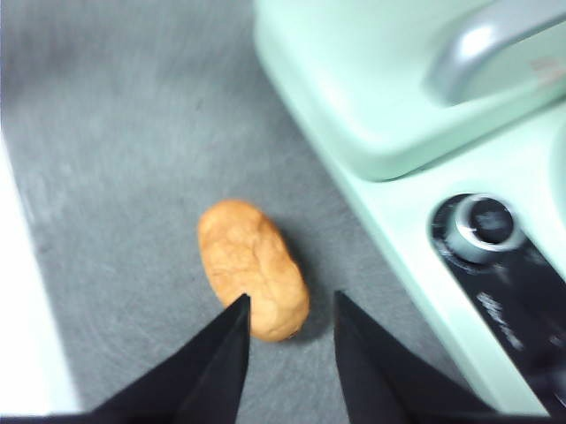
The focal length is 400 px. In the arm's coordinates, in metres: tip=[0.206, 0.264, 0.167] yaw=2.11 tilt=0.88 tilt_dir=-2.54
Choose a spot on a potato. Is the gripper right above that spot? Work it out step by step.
Potato: pixel (244, 255)
Spot straight below the gripper: (306, 370)
Offset right in the image ≈ -0.034 m
Offset up in the image ≈ 0.056 m
Image right, in the arm's axes = (cos(yaw), sin(yaw)) = (cos(2.11), sin(2.11)) = (-0.513, 0.858)
Image up, in the arm's axes = (-sin(yaw), cos(yaw)) = (-0.858, -0.513)
Move = offset right × image right + offset up × image up = -0.034 × (-0.513, 0.858) + 0.056 × (-0.858, -0.513) = (-0.031, -0.058) m
New position = tip + move = (0.206, 0.264) + (-0.031, -0.058) = (0.175, 0.206) m
Distance to move = √((-0.031)² + (-0.058)²) = 0.066 m
Lined up (within 0.02 m)? 0.066 ≥ 0.02, so no
